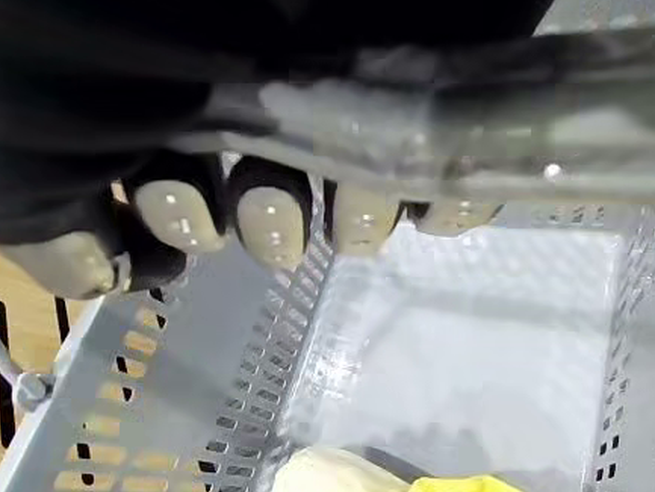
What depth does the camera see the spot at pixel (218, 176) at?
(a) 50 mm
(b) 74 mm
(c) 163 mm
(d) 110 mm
b
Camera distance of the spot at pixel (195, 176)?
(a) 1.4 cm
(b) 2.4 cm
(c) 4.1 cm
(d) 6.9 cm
d
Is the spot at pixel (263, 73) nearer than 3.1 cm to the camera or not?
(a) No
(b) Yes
a
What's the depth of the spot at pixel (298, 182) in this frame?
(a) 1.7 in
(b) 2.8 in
b
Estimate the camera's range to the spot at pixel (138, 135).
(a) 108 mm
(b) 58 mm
b
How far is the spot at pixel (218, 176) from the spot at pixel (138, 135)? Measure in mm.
18 mm
